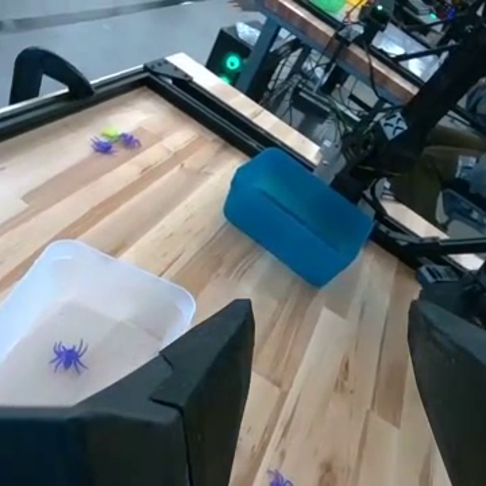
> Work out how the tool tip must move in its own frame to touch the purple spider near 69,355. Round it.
Left by 20cm / down by 15cm / forward by 21cm.
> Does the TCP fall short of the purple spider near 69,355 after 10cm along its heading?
Yes.
